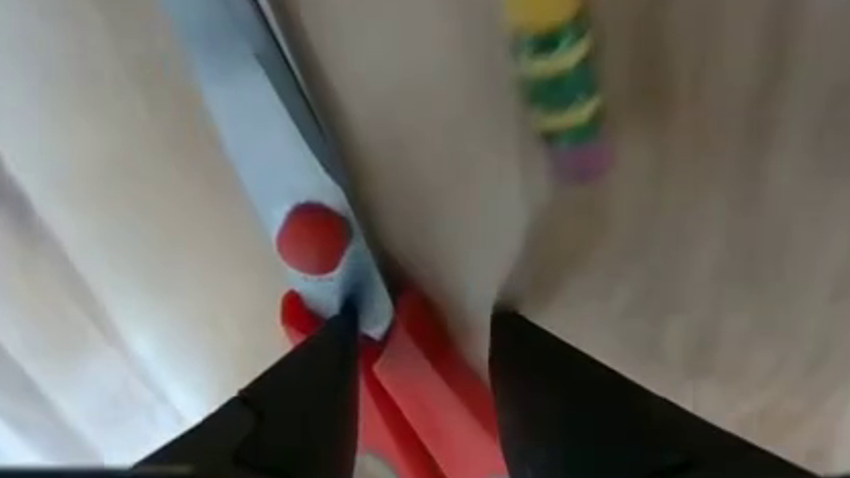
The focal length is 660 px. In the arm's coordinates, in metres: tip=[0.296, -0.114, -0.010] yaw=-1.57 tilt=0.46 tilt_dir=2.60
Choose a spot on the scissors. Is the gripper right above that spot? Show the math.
Scissors: pixel (325, 297)
Spot straight below the gripper: (431, 347)
Error right in the image ≈ -0.018 m
Error up in the image ≈ 0.008 m
Image right, in the arm's axes = (cos(yaw), sin(yaw)) = (cos(-1.57), sin(-1.57)) = (0.001, -1.000)
Image up, in the arm's axes = (-sin(yaw), cos(yaw)) = (1.000, 0.001)
Move = error right · image right + error up · image up = -0.018 · (0.001, -1.000) + 0.008 · (1.000, 0.001) = (0.008, 0.018) m
Goal = tip + move = (0.296, -0.114) + (0.008, 0.018) = (0.304, -0.096) m
Distance to move = √(0.008² + 0.018²) = 0.01970 m
Lined up (within 0.02 m)? 0.01970 < 0.02, so yes
